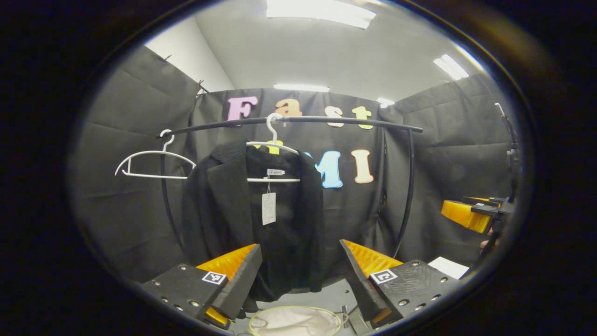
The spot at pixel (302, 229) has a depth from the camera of 21.3 inches.
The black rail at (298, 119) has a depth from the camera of 18.3 inches.
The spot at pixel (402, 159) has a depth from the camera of 37.5 inches.
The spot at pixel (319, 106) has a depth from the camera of 61.2 inches.
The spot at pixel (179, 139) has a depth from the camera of 45.8 inches.
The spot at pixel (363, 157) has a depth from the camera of 55.6 inches.
